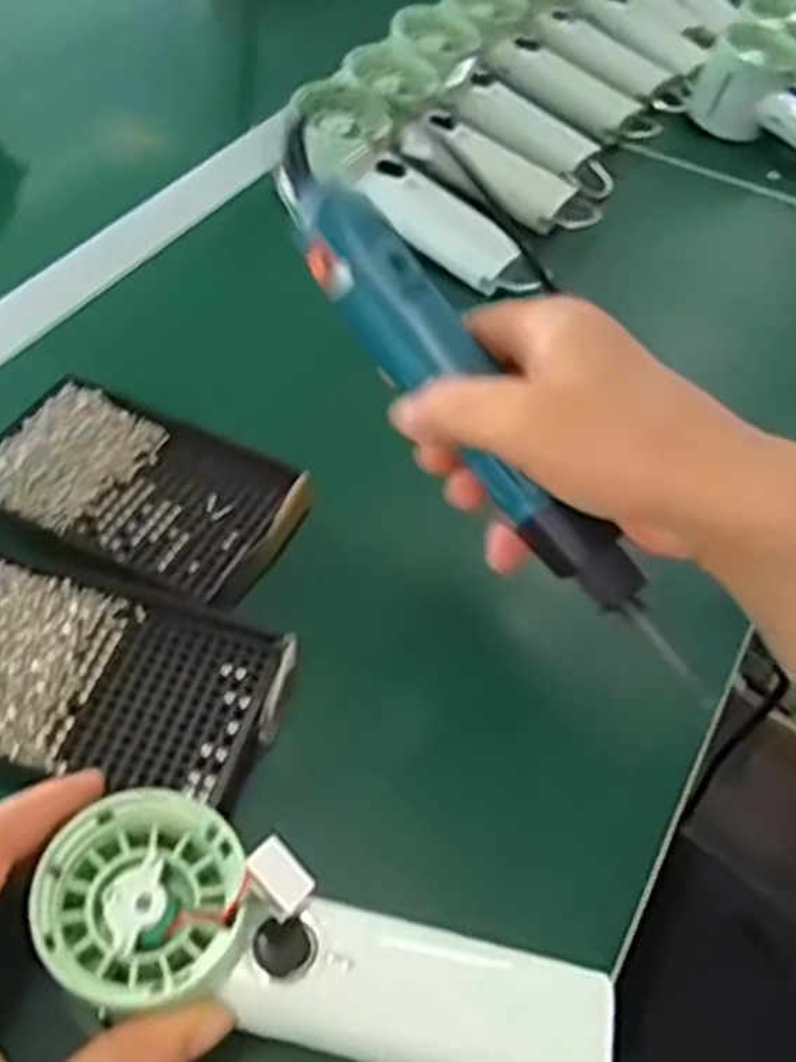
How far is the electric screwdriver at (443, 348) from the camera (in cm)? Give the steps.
Edges: (308, 182), (697, 693)
Real size across the line of sight ≈ 24.7 cm
Size in pixels = √((697 − 308)² + (693 − 182)²) = 642 px
Focal length ≈ 980 px
Distance = focal length × real size ÷ size in pixels = 980 × 24.7 ÷ 642 = 37.7 cm
